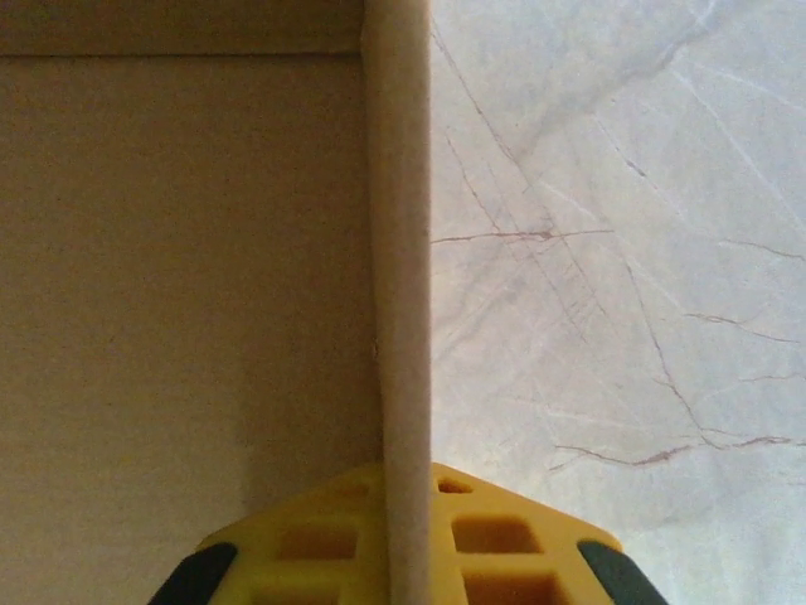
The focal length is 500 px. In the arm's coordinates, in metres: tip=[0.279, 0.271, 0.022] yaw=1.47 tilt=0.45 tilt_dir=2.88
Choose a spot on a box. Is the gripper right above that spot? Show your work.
Box: pixel (214, 163)
Spot straight below the gripper: (402, 477)
Gap right in the picture ~ -0.034 m
Gap up in the picture ~ 0.062 m
Picture right, in the arm's axes = (cos(yaw), sin(yaw)) = (cos(1.47), sin(1.47)) = (0.101, 0.995)
Picture up, in the arm's axes = (-sin(yaw), cos(yaw)) = (-0.995, 0.101)
Move = gap right * picture right + gap up * picture up = -0.034 * (0.101, 0.995) + 0.062 * (-0.995, 0.101) = (-0.065, -0.028) m
Goal = tip + move = (0.279, 0.271) + (-0.065, -0.028) = (0.214, 0.243) m
Distance to move = sqrt((-0.065)**2 + (-0.028)**2) = 0.071 m
Lined up (within 0.02 m)? 0.071 >= 0.02, so no
